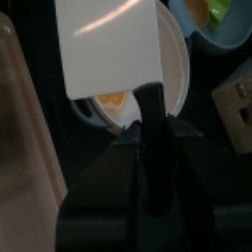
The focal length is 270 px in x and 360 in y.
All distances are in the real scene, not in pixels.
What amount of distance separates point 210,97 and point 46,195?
9.30 inches

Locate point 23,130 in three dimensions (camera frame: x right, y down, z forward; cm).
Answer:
(-10.9, 0.4, 28.7)

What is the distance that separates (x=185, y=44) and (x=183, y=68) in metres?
0.02

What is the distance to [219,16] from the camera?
343mm

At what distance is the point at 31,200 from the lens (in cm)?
28.1

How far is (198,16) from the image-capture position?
0.33 m

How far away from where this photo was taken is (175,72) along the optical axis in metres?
0.30

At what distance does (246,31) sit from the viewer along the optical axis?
0.34 m

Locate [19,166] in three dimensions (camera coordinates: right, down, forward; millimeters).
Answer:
(-109, 31, 281)

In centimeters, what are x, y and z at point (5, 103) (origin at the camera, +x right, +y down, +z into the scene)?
(-12.6, -1.8, 28.5)

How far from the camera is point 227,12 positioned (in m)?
0.37

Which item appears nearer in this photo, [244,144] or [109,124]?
[109,124]

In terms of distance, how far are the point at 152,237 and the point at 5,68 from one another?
8.56 inches

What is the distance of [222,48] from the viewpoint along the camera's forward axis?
12.42 inches

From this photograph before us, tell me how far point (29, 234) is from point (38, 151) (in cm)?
6.2

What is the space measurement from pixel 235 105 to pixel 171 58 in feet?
0.32

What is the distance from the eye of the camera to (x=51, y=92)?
30.3 cm

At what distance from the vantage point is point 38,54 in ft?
1.00

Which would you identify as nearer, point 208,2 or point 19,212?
point 19,212

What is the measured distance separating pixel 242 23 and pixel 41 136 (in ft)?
0.93

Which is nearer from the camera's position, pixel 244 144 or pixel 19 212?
pixel 19 212
